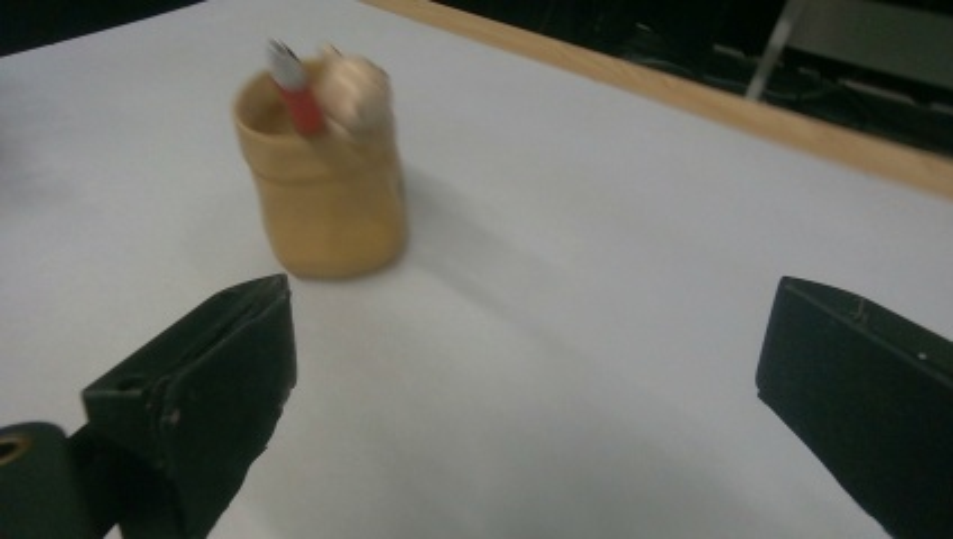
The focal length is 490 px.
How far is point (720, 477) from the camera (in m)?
0.184
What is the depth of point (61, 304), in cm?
23.1
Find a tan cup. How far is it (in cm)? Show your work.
Location: (327, 174)
Endpoints: (255, 182), (399, 160)
Apparent span = sqrt((399 - 255)**2 + (182 - 160)**2) = 146 px
Actual span ~ 6.3 cm
Distance = focal length * actual span / apparent span = 490 * 6.3 / 146 = 21.1 cm
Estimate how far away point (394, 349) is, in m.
0.219
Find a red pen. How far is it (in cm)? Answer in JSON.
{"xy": [288, 72], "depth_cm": 15.4}
